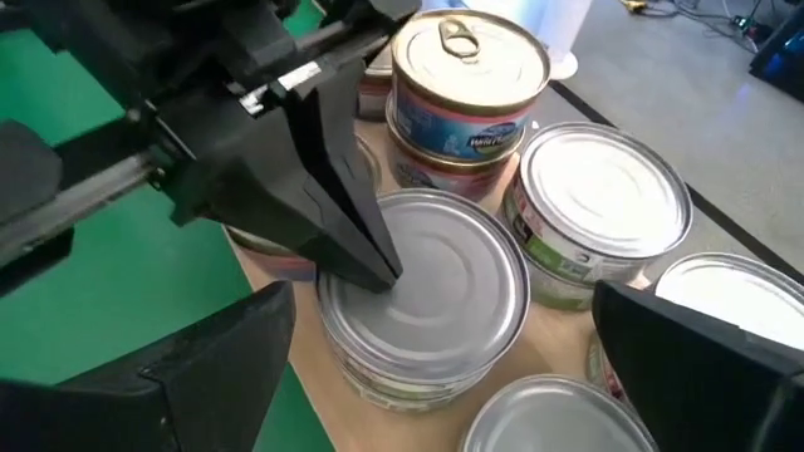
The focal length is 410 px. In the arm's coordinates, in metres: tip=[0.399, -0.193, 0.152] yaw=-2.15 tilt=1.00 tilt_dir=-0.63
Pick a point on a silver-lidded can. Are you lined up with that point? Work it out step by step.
Silver-lidded can: pixel (427, 295)
Spot straight below the gripper: (425, 353)
Offset right in the image ≈ 0.001 m
Offset up in the image ≈ 0.024 m
Image right, in the arm's axes = (cos(yaw), sin(yaw)) = (cos(-2.15), sin(-2.15)) = (-0.547, -0.837)
Image up, in the arm's axes = (-sin(yaw), cos(yaw)) = (0.837, -0.547)
Move = offset right · image right + offset up · image up = 0.001 · (-0.547, -0.837) + 0.024 · (0.837, -0.547) = (0.020, -0.014) m
Target = tip + move = (0.399, -0.193) + (0.020, -0.014) = (0.419, -0.207) m
Length of the move = √(0.020² + (-0.014)²) = 0.024 m
Lined up (within 0.02 m)? 0.024 ≥ 0.02, so no
